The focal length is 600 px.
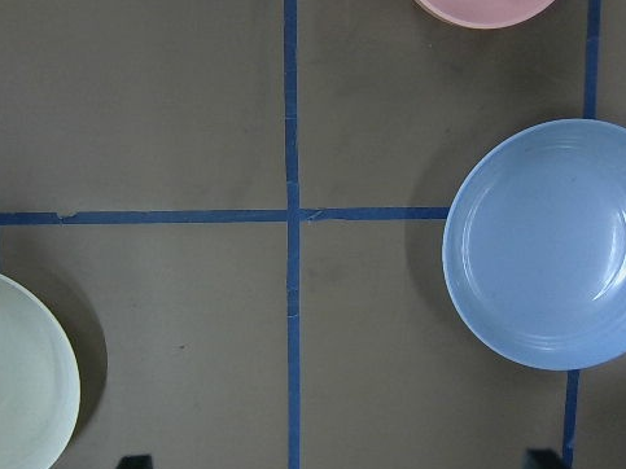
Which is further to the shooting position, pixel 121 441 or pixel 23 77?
pixel 121 441

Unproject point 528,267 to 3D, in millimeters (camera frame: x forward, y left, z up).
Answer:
(503, -177, -27)

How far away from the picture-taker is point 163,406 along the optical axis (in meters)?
0.51

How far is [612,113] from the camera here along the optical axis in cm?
49.7

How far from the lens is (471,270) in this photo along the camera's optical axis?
0.50 meters

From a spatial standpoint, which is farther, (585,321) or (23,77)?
(585,321)

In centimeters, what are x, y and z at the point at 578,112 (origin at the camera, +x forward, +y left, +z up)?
(49.5, -21.3, 9.8)

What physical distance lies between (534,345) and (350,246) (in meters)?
0.17

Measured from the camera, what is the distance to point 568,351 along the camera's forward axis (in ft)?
1.65

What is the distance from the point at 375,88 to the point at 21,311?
0.34m

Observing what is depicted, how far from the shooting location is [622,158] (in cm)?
48.7

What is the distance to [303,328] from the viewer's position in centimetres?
50.4

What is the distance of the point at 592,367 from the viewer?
1.712ft

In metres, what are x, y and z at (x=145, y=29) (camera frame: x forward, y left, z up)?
(0.469, 0.130, 0.160)

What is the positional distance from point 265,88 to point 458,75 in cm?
15.3

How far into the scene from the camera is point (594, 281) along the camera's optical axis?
1.665ft

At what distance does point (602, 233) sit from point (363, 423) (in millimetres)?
253

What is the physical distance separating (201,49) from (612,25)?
1.064 ft

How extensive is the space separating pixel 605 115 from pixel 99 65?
40.6 centimetres

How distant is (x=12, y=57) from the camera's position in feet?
1.53

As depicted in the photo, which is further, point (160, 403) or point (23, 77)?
point (160, 403)
